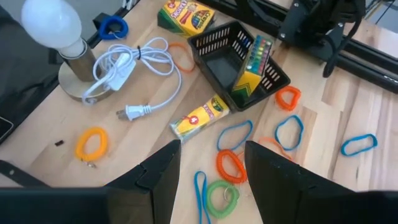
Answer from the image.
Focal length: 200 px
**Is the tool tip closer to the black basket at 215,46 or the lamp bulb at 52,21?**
the lamp bulb

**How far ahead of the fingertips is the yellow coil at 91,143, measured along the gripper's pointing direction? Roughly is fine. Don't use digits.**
eighteen centimetres

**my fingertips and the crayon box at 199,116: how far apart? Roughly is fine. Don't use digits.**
twenty-one centimetres

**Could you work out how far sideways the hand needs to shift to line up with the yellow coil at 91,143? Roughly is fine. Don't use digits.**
left: seventeen centimetres

